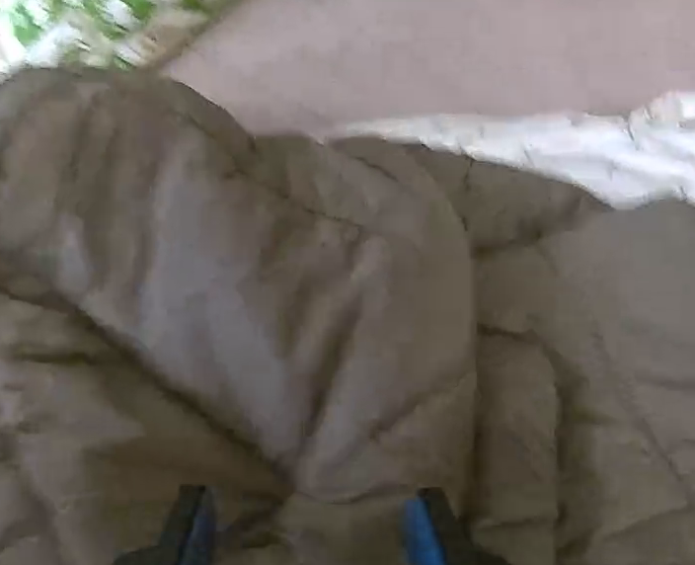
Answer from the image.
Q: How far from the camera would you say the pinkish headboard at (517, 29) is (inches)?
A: 15.0 inches from the camera.
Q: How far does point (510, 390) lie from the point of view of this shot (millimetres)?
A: 159 millimetres from the camera.
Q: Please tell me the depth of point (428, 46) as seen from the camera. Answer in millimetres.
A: Point (428, 46) sits about 387 millimetres away.
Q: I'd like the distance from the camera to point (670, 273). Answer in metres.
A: 0.196 metres or so.
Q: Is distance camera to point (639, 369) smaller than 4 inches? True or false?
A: False
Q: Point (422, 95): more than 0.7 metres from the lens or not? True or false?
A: False
